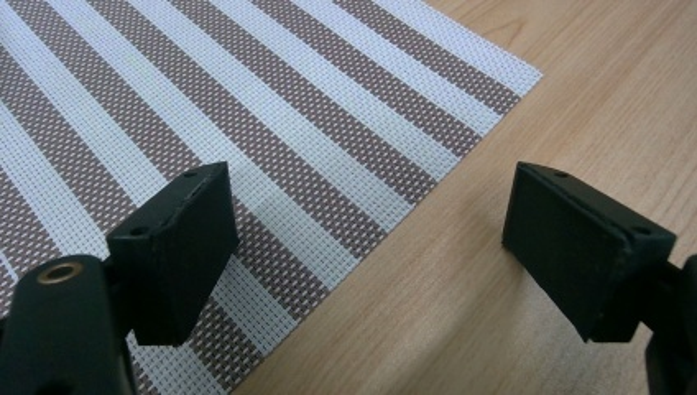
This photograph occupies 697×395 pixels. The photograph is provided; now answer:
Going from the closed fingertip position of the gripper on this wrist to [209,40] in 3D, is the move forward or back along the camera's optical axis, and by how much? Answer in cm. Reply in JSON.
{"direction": "forward", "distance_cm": 1.8}

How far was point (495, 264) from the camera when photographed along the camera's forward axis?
9.7 cm

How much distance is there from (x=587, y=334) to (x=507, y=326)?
25mm

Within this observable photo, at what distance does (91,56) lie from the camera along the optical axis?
0.419 ft

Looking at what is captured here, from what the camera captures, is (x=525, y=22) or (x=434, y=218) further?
(x=525, y=22)

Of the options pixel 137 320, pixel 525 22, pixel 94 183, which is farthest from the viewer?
pixel 525 22

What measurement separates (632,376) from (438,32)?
4.75 inches

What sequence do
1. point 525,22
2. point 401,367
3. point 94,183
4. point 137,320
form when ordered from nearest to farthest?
point 137,320 → point 401,367 → point 94,183 → point 525,22

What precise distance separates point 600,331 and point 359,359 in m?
0.051

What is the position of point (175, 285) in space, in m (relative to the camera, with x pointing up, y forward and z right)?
(-0.016, 0.064, -0.031)

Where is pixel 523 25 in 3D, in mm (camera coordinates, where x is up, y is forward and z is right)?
(66, 135, 68)

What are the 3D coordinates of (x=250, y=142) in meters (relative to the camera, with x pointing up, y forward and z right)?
(0.017, 0.113, -0.030)

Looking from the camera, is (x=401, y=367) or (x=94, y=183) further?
(x=94, y=183)

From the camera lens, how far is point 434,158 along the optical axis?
4.33 inches

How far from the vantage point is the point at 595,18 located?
5.40 inches

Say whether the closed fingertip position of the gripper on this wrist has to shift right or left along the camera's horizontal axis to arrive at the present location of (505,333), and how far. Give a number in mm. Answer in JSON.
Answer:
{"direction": "right", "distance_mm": 29}

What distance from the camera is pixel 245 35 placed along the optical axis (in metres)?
0.132

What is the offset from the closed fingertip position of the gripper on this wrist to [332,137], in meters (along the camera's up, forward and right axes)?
(0.026, 0.001, -0.015)

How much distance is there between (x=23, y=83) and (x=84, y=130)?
33mm

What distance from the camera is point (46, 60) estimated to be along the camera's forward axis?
0.127m

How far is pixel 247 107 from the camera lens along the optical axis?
11.8cm

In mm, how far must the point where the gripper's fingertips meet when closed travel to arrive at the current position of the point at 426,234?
17

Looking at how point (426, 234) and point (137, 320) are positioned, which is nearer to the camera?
point (137, 320)

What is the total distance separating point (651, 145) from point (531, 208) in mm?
67

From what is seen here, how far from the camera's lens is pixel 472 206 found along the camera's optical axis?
0.341 ft

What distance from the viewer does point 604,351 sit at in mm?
88

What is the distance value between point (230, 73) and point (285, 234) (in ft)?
0.208
